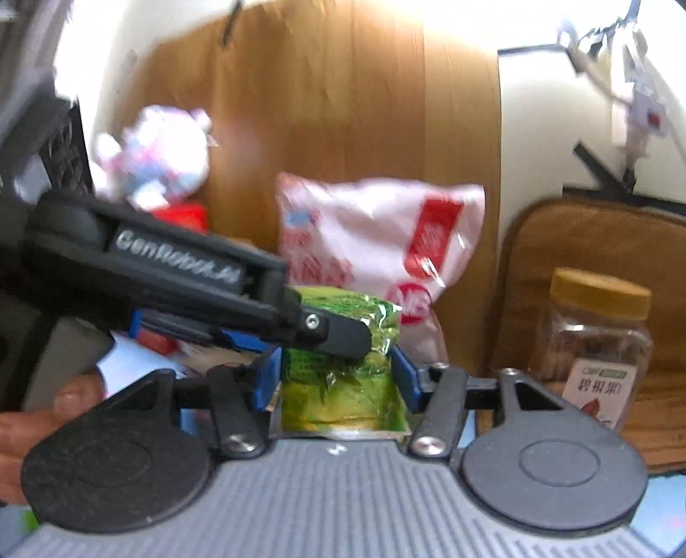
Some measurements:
From where this photo was taken, how far away is the plush toy located at (159, 155)? In inches, please. Tell me briefly. Maybe 14.2 inches.
What's the straight distance from the plush toy located at (159, 155) over to the pecan jar located at (596, 344)? In inches, please. Tell me briefly. My estimate is 19.9 inches.
How far off is the brown cushion located at (600, 241) from whoever took this picture? In inches, please. Tell me briefly. The camera is 9.9 inches from the brown cushion located at (600, 241).
Determine whether pixel (241, 46) is positioned at a distance of less than 7 inches from the camera. Answer yes or no. no
please estimate depth for pixel (421, 231)
In inches, please. Tell me briefly. That's 12.6 inches.
Judging from the image, how far is pixel (421, 231) from the brown cushion located at (600, 241)? In inches, please. Tell me briefly. The distance is about 8.1 inches.
Find the distance between the pecan jar located at (596, 344) and the camera. In inches, please. Tell me briefly. The camera is 6.1 inches from the pecan jar located at (596, 344).
closest to cam between pixel (386, 268) and pixel (360, 306)? Tell me briefly. The closer one is pixel (360, 306).
